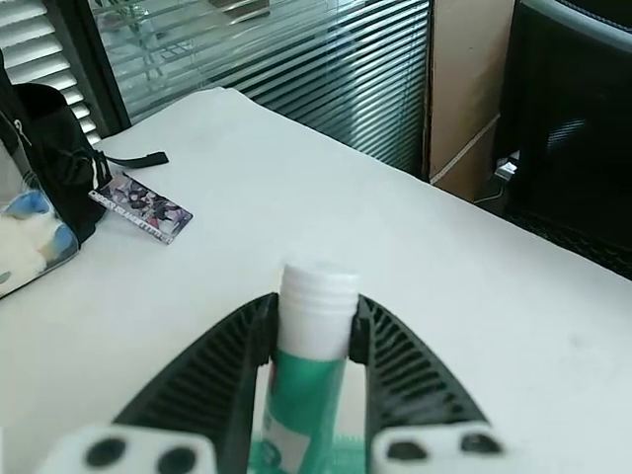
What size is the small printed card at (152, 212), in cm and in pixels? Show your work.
True size ~ 9.3 cm
Opposite edges: (106, 184), (181, 230)
Size in the image = sqrt((181 - 106)**2 + (230 - 184)**2) = 88 px
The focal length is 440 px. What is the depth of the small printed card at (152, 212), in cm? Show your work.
Depth = focal length * true size / size in the image = 440 * 9.3 / 88 = 46.5 cm
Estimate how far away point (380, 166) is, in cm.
56.1
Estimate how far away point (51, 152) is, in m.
0.418
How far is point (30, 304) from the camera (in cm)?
43.3
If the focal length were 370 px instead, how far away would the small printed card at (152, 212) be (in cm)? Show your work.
Depth = focal length * true size / size in the image = 370 * 9.3 / 88 = 39.1 cm
